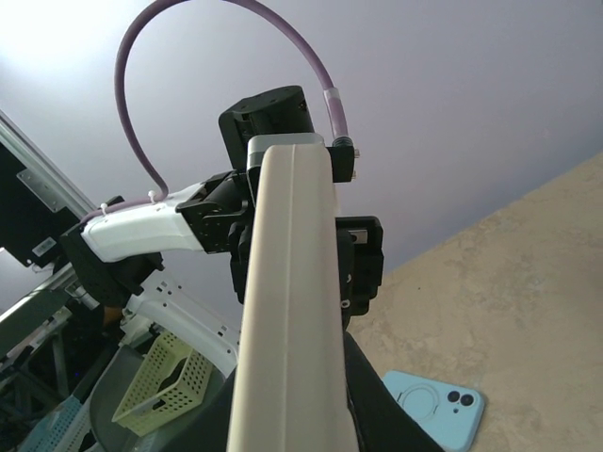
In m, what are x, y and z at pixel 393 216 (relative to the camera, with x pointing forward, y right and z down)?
(0.776, 0.193, -0.017)

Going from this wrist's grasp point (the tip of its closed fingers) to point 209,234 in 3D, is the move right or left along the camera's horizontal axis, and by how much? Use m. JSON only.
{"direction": "left", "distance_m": 0.088}

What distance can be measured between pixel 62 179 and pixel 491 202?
0.90 meters

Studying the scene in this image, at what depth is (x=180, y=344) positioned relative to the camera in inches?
42.50

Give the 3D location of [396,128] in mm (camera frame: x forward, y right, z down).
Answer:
(704, 180, -183)

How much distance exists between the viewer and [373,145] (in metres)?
0.72

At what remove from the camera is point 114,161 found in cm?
75.6

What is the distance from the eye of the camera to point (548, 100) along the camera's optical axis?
671 mm

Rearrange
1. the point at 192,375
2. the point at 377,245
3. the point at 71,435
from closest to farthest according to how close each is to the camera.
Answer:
the point at 377,245 → the point at 192,375 → the point at 71,435

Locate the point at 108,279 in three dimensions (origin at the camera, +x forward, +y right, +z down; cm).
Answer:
(46.4, -24.4, 7.0)

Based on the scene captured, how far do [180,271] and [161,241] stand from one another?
482mm

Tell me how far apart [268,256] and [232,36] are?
673 mm

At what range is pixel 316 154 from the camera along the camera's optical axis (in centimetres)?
10.1

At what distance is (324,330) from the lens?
0.217 ft

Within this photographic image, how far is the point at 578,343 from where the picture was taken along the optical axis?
42.3cm

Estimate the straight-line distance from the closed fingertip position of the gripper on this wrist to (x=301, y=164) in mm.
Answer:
49

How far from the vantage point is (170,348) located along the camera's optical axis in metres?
1.06

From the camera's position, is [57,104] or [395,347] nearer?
[395,347]

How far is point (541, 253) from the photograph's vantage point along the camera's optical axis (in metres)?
0.56

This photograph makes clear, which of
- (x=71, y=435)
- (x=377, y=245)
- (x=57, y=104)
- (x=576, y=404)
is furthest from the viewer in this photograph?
(x=71, y=435)

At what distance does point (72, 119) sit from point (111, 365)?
2.167 ft

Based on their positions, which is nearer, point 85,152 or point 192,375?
point 85,152

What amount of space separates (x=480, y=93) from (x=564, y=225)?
0.28 m

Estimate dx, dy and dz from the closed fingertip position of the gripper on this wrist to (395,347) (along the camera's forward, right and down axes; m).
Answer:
(0.500, 0.151, 0.166)

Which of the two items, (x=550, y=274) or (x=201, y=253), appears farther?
(x=201, y=253)

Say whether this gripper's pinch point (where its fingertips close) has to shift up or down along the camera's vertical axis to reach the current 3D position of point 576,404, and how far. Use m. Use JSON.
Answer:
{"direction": "down", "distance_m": 0.153}

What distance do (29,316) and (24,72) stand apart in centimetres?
52.6
